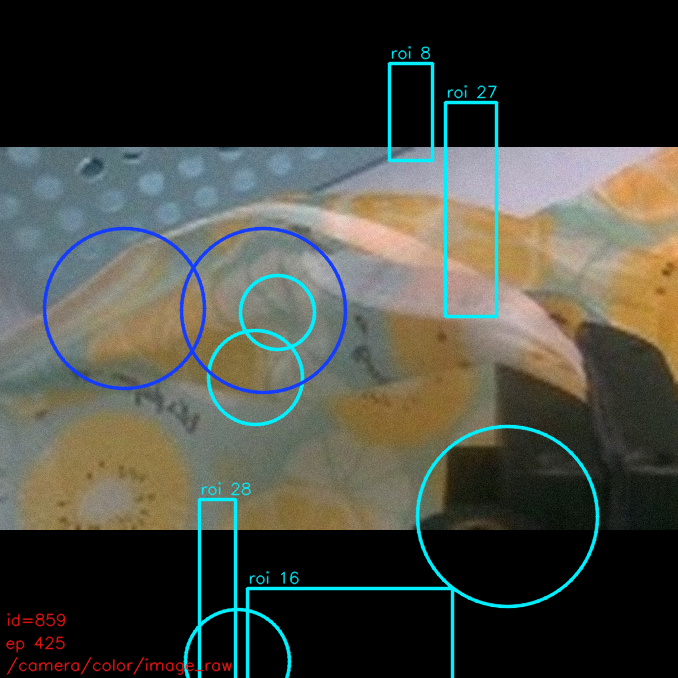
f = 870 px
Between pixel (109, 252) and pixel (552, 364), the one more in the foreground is pixel (552, 364).
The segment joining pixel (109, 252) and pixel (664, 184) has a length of 20.3 centimetres.
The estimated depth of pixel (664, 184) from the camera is 30.3 centimetres.
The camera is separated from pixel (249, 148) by 32.2 centimetres.
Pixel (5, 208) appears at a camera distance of 30.2 centimetres.
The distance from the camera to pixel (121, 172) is 30.8 centimetres.
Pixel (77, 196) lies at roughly 30.9 centimetres from the camera.
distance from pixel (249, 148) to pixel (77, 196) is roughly 6.0 centimetres
